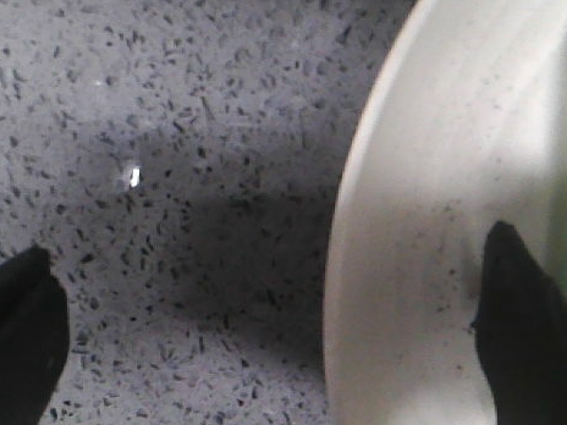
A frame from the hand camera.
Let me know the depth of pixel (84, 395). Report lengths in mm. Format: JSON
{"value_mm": 151}

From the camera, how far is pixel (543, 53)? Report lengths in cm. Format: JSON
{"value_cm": 12.2}

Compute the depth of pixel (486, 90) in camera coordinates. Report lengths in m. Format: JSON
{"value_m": 0.124}

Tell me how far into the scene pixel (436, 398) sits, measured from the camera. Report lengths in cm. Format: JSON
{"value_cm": 14.3}

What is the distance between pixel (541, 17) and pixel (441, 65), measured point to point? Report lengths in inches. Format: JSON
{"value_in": 1.0}

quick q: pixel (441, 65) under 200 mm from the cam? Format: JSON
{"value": true}

